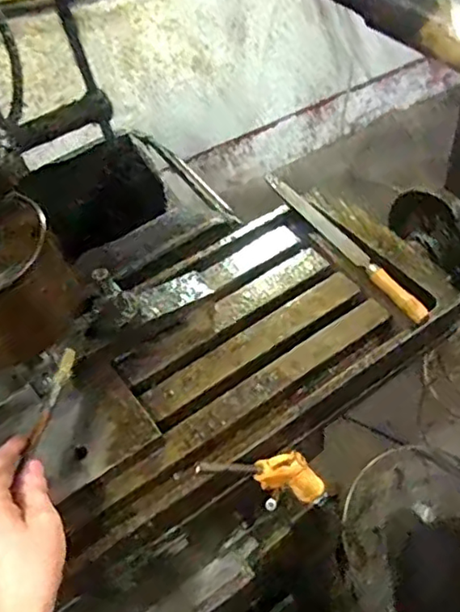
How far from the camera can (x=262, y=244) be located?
2.253ft

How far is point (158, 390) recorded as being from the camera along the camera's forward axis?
22.34 inches

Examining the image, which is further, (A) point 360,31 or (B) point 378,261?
(A) point 360,31

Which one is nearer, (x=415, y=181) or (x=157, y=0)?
(x=157, y=0)

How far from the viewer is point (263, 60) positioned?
6.205 ft

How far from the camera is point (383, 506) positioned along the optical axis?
1.19 m

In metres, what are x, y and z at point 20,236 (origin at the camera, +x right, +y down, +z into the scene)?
(-0.149, -0.048, 0.439)

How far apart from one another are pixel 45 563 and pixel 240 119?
5.959 ft

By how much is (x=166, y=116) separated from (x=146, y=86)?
0.415 feet

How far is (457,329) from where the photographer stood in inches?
58.16

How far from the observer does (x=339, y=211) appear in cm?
70.2

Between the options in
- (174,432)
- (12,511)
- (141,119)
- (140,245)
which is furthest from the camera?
(141,119)

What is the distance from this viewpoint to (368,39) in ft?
6.53

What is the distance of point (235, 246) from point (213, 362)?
16.5 centimetres

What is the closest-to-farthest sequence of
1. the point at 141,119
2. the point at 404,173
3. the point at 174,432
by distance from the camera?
the point at 174,432 → the point at 141,119 → the point at 404,173

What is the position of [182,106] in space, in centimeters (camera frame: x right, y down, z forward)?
(-14.1, -60.5, 185.3)

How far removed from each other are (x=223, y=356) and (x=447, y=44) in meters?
0.37

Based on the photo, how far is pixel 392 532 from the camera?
104.7cm

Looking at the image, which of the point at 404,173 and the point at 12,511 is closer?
the point at 12,511

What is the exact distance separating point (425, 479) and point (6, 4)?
1428 mm

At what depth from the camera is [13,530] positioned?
1.218ft

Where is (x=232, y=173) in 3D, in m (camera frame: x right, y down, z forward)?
(0.012, -0.461, 2.111)

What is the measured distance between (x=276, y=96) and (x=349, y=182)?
0.40 m
